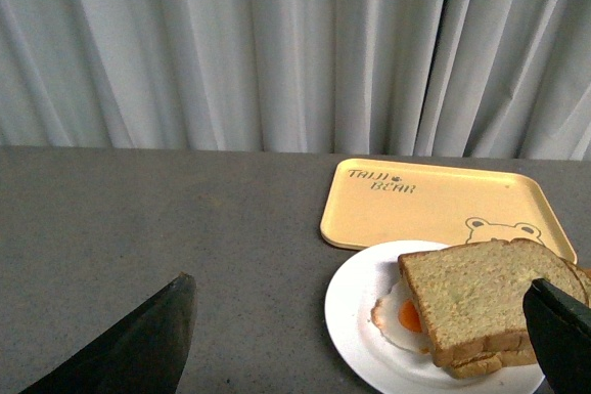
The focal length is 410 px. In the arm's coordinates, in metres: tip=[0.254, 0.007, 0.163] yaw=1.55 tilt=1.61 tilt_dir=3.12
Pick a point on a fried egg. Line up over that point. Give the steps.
Fried egg: pixel (402, 313)
Where the gripper would land: below the image
Offset right in the image: about 0.077 m
Offset up in the image: about 0.215 m
Image right, in the arm's axes = (cos(yaw), sin(yaw)) = (cos(1.55), sin(1.55)) = (0.021, 1.000)
Image up, in the arm's axes = (-sin(yaw), cos(yaw)) = (-1.000, 0.021)
Move = offset right * image right + offset up * image up = 0.077 * (0.021, 1.000) + 0.215 * (-1.000, 0.021) = (-0.213, 0.082) m
Goal = tip + move = (0.254, 0.007) + (-0.213, 0.082) = (0.041, 0.089) m
Distance to move = sqrt((-0.213)^2 + 0.082^2) = 0.228 m
Already lined up (within 0.02 m)? 0.228 >= 0.02, so no
